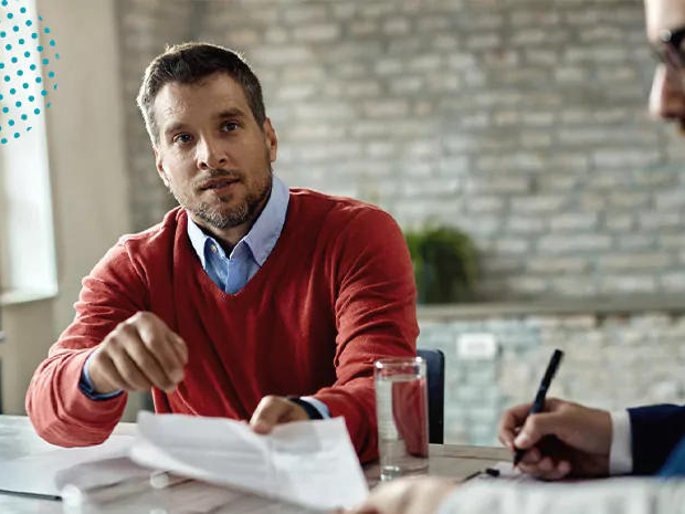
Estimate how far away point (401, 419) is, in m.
1.26
